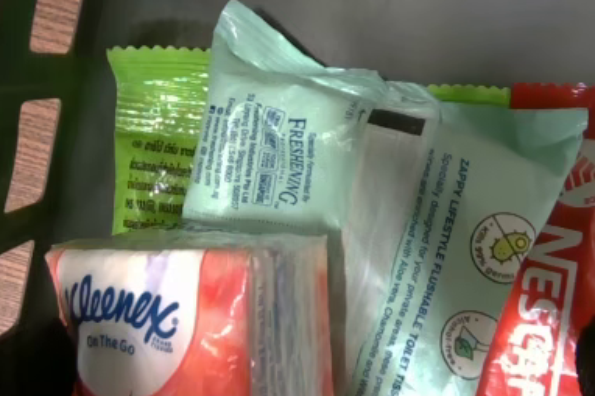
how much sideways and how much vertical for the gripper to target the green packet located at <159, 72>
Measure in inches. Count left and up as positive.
+1.6, +1.5

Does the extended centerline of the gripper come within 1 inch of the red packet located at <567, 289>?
Nope

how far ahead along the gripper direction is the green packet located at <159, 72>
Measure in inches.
1.9

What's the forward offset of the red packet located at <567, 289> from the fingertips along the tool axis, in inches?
0.6

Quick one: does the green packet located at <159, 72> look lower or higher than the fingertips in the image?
Higher

